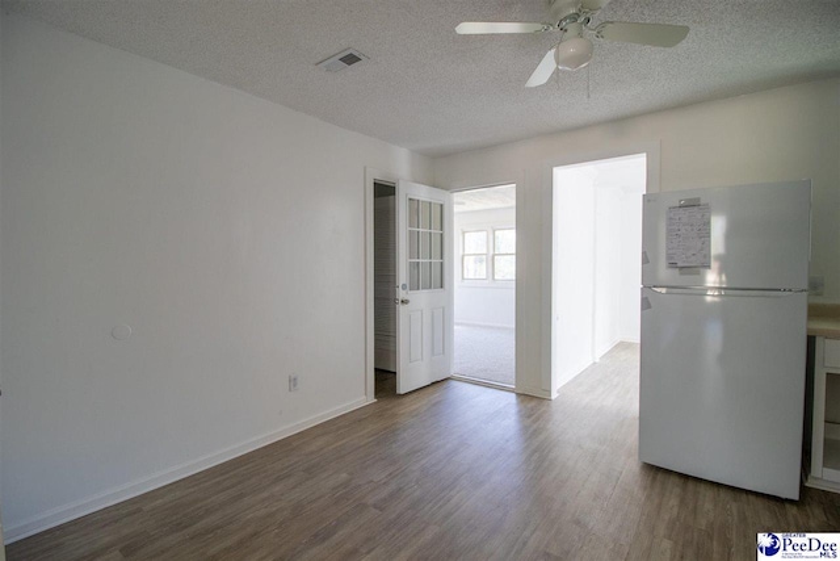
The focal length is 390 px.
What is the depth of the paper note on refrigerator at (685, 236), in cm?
233.2
